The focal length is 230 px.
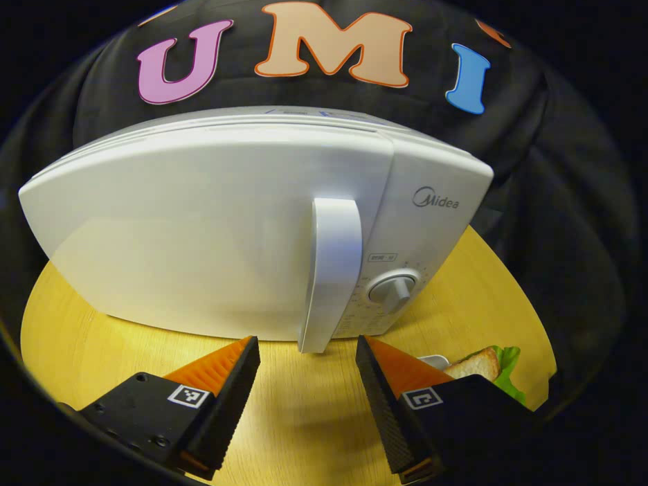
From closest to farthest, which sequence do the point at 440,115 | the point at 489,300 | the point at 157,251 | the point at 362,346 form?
the point at 157,251
the point at 362,346
the point at 489,300
the point at 440,115

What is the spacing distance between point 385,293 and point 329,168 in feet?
0.365

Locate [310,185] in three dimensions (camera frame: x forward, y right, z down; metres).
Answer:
(0.092, -0.006, -0.028)

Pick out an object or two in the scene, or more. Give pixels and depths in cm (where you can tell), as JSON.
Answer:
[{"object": "tall upright handle", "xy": [332, 272], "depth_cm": 9.3}, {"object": "round dial", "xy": [393, 287], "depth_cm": 14.7}, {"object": "microwave", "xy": [227, 230], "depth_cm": 10.5}, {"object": "sandwich", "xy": [487, 365]}, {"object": "pale wooden tabletop", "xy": [296, 403], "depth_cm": 17.2}]

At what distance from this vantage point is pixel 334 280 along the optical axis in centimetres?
9.6

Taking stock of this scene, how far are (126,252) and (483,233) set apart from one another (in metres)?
0.932

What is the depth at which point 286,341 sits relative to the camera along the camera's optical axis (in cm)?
23.4

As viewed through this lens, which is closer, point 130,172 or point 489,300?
point 130,172

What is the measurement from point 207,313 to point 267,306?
0.060 meters

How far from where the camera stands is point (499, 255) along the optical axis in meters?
0.693

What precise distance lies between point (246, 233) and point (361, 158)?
6.9 cm

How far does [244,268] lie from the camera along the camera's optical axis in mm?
127

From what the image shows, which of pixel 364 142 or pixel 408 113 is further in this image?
pixel 408 113

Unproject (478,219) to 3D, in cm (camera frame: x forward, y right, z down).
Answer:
(64.7, 55.5, -9.8)

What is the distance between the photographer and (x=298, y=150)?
0.080m

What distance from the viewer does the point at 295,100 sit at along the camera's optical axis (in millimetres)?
387

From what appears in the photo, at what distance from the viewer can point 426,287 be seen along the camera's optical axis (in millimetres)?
320

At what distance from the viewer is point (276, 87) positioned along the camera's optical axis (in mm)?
357
